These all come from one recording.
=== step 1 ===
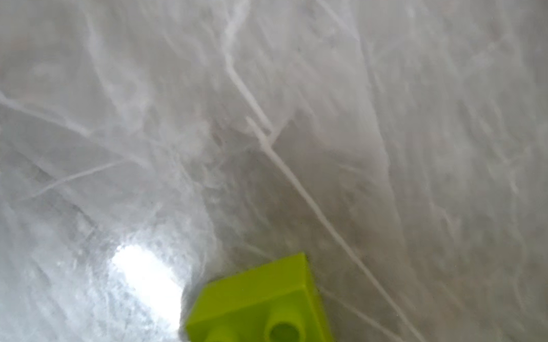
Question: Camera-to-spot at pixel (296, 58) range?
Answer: 90 mm

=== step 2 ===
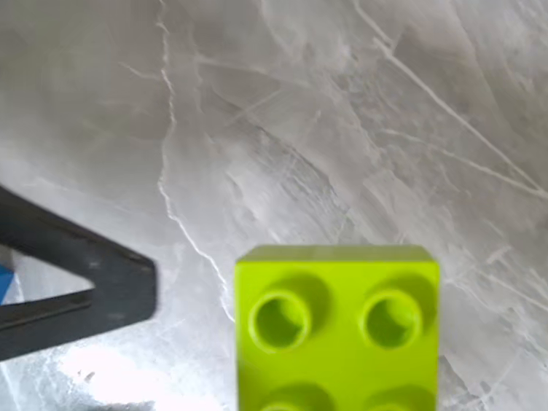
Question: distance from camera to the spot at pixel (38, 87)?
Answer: 222 mm

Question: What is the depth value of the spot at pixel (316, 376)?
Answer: 74 mm

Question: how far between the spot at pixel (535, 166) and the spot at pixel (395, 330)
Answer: 141 mm

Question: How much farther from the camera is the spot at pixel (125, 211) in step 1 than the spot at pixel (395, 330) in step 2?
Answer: 27 mm

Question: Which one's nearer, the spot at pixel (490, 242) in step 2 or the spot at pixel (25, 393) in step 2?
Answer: The spot at pixel (490, 242) in step 2

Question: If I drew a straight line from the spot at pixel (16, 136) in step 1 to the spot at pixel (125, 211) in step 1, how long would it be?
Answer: 36 mm

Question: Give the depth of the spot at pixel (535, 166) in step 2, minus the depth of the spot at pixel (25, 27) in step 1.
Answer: 89 mm

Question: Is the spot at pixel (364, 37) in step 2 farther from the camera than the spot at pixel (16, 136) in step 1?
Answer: Yes

